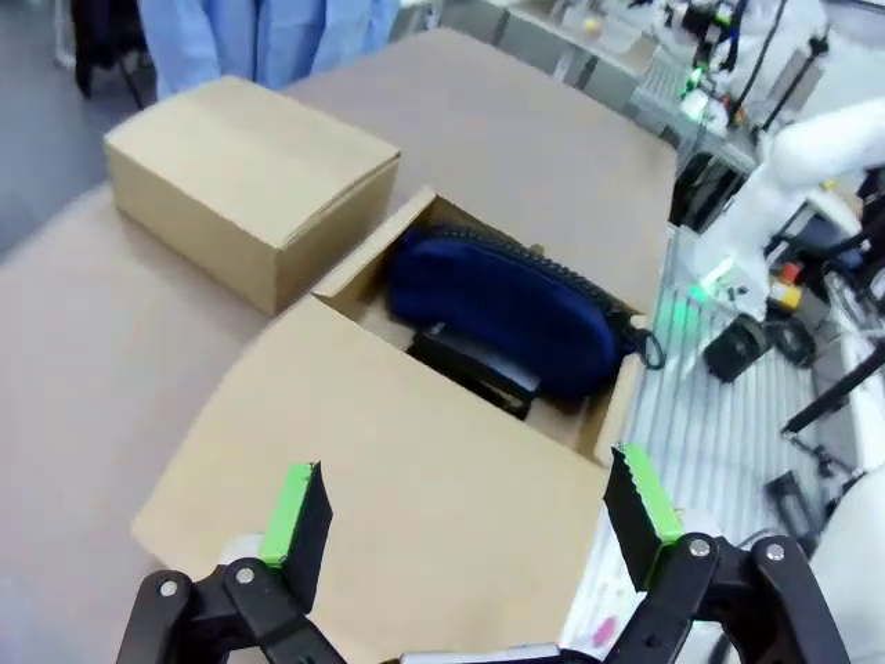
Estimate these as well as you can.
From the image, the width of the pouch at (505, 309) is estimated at 88 mm.
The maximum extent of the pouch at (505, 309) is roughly 213 mm.
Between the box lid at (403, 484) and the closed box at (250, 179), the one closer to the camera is the box lid.
